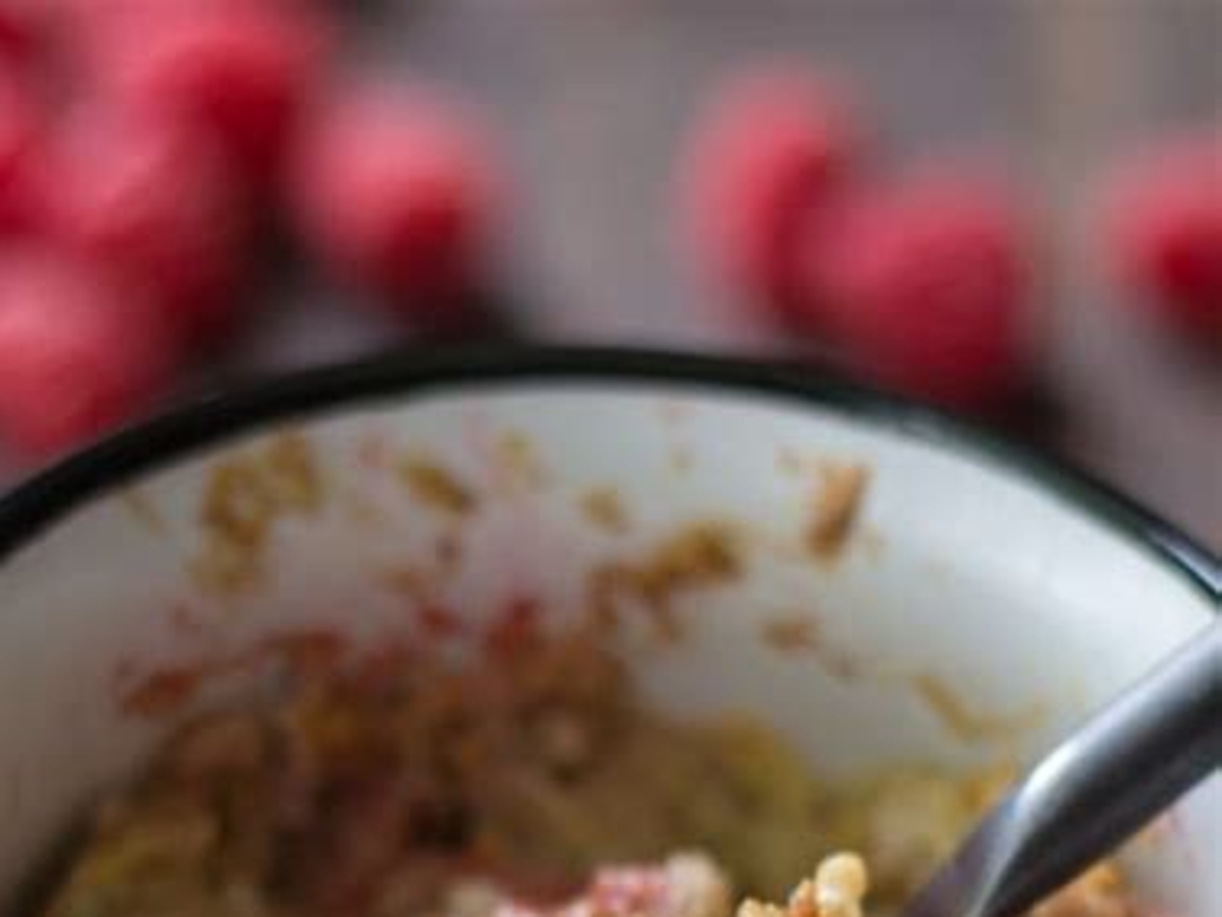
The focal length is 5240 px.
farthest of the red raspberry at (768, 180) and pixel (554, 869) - the red raspberry at (768, 180)
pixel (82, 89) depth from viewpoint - 47.6 cm
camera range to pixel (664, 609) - 34.5 cm
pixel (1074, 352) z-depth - 44.9 cm
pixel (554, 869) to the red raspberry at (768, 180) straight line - 12.0 cm
